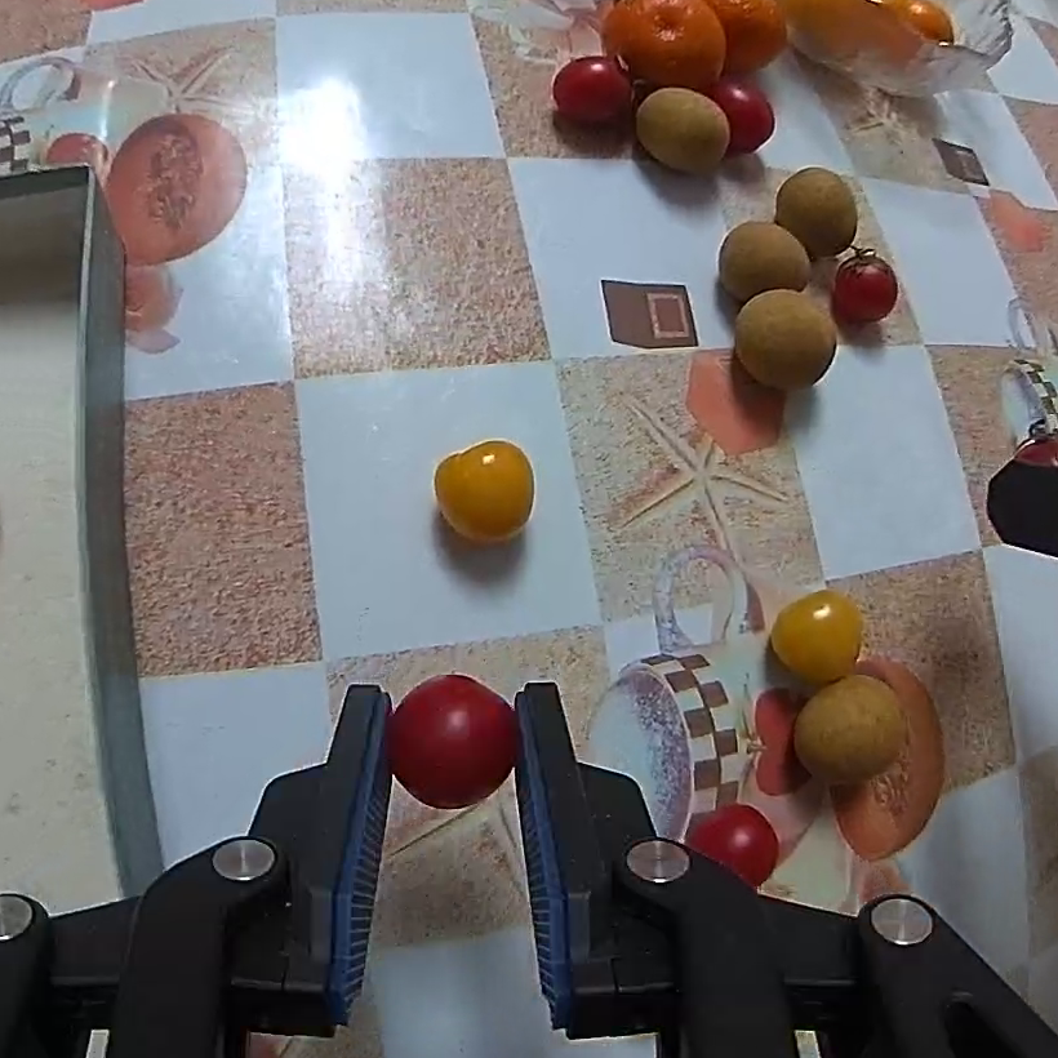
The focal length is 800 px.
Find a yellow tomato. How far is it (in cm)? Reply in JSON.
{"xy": [479, 487], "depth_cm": 16.4}
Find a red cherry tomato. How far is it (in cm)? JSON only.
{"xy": [449, 730], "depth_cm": 11.0}
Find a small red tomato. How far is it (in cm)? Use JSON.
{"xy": [737, 836], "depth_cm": 15.3}
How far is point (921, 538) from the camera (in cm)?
19.7
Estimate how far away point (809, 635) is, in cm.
16.8
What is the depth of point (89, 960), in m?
0.063
